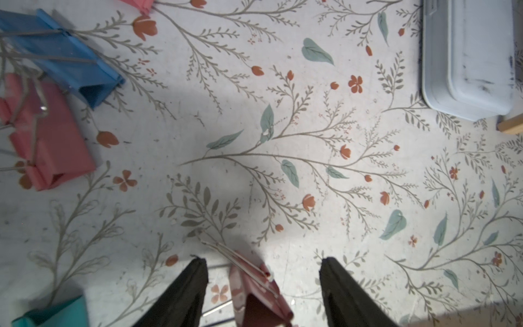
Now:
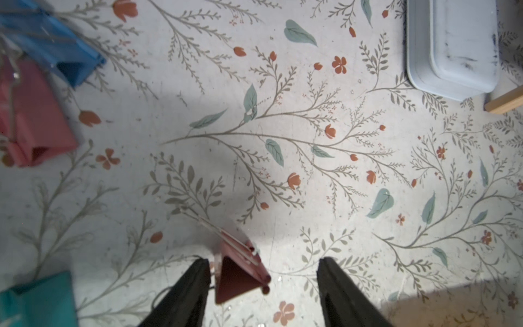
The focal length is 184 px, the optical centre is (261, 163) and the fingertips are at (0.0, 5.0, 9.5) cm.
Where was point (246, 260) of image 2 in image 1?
[261, 288]
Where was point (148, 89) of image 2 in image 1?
[166, 109]
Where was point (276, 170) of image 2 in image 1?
[292, 191]
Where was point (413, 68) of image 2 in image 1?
[429, 88]
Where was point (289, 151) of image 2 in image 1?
[304, 172]
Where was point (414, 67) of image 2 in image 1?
[430, 87]
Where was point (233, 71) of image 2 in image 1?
[250, 91]
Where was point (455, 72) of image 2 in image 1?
[472, 95]
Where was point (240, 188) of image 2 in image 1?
[256, 209]
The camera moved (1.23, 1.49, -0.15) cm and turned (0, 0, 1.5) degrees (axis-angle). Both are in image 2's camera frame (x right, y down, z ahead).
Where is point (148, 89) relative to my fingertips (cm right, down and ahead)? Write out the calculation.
Match in image 1: (166, 109)
Lens distortion: small
With the camera's turn undone = (166, 109) rotated by (0, 0, -1.5) degrees = (165, 112)
Disparity in y = 112 - 89 = 23 px
Pixels from centre = 112 - 163 = -51 px
Depth = (focal length · move down - pixels from centre · move ahead) / disparity = (184 · 1.49 - (-51) · (-0.15)) / 23 = (274.16 - 7.65) / 23 = 266.51 / 23 = 11.6 cm
Right of the camera ≈ -7.1 cm
Down from the camera ≈ -4.4 cm
From the fingertips = (right, down, depth) - fingertips = (-7.1, -4.4, 11.6) - (0.0, 5.0, 9.5) = (-7.1, -9.4, 2.1) cm
If I closed now, would that point be between the fingertips? no
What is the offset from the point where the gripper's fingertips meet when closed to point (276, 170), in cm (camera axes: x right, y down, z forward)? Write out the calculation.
Match in image 1: (292, 191)
Lens distortion: small
With the camera's turn undone = (292, 191) rotated by (0, 0, -1.5) degrees = (293, 190)
Disparity in y = 190 - 170 = 20 px
Pixels from centre = 190 - 163 = 27 px
Depth = (focal length · move down - pixels from centre · move ahead) / disparity = (184 · 1.49 - 27 · (-0.15)) / 20 = (274.16 - (-4.05)) / 20 = 278.21 / 20 = 13.9 cm
Right of the camera = (x - centre x) · depth / focal length = (276 - 261) · 13.9 / 184 = 1.1 cm
Down from the camera = (y - centre y) · depth / focal length = (170 - 163) · 13.9 / 184 = 0.5 cm
From the fingertips = (right, down, depth) - fingertips = (1.1, 0.5, 13.9) - (0.0, 5.0, 9.5) = (1.1, -4.5, 4.4) cm
If I closed now, would that point be between the fingertips? no
